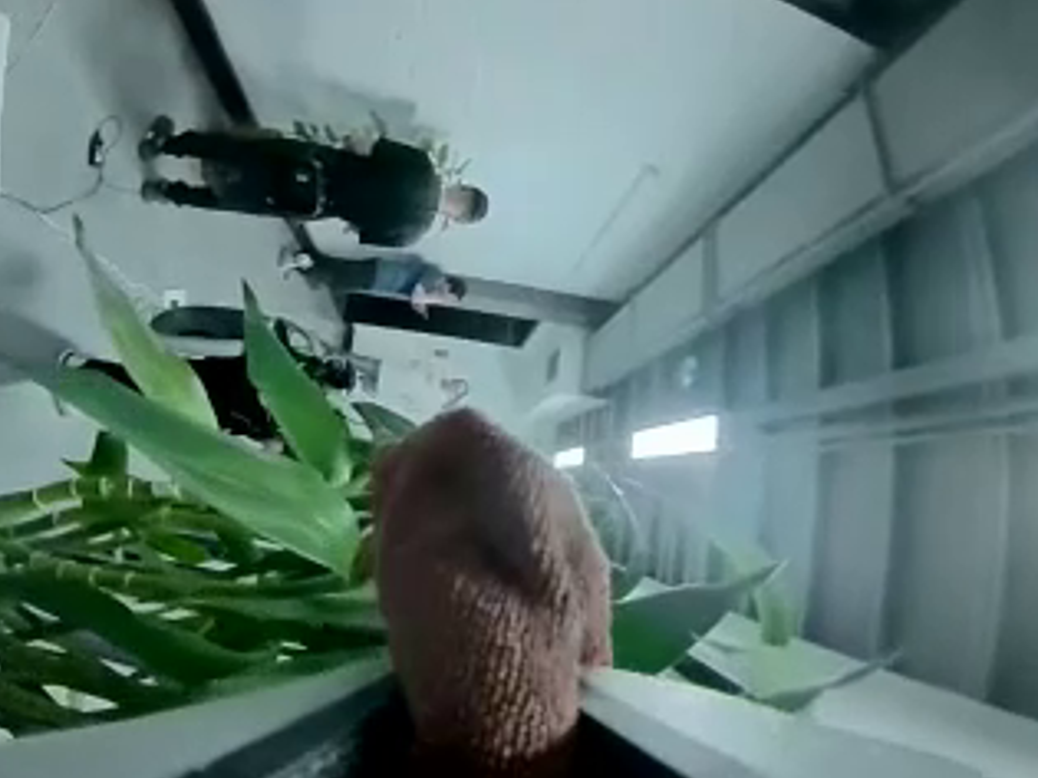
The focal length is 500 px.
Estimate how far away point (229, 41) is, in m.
2.089
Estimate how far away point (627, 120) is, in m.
2.486
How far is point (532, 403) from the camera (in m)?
5.098
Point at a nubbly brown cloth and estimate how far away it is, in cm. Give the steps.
Position in the image: (482, 571)
Opposite edges: (454, 410), (533, 757)
Size in the image = √((533 - 454)² + (757 - 410)²) = 356 px
Actual size ≈ 6.5 cm
Depth = focal length · actual size / size in the image = 500 · 6.5 / 356 = 9.1 cm
